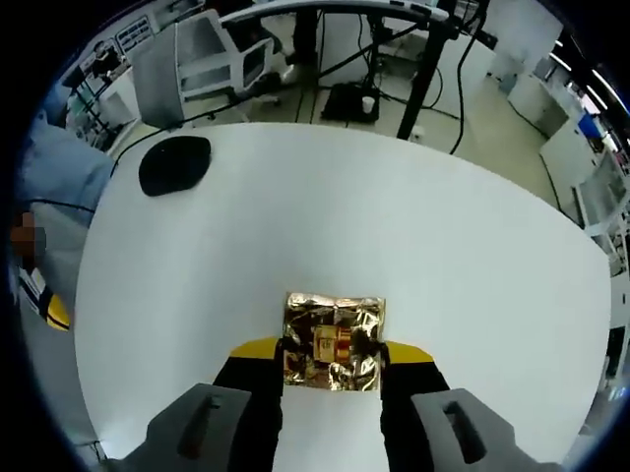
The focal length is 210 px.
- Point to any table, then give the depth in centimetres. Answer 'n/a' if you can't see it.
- (394, 216), 14.8cm
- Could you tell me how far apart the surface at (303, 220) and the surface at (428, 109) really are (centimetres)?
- 164.3cm
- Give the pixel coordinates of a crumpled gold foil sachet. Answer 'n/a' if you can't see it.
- (335, 334)
